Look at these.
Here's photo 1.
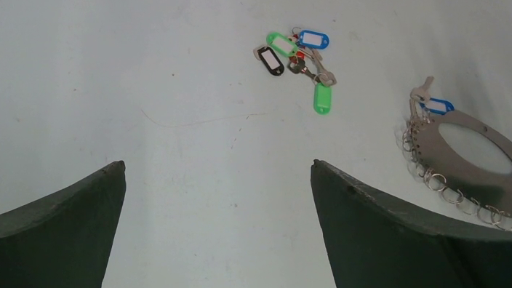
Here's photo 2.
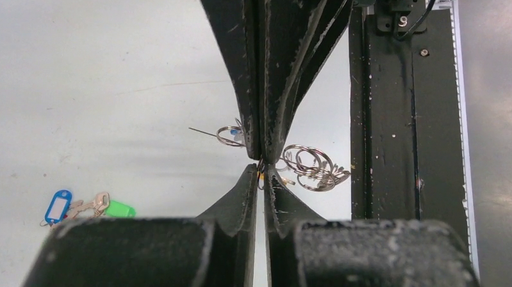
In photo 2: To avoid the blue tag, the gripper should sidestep right.
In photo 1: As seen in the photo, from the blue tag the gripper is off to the left.
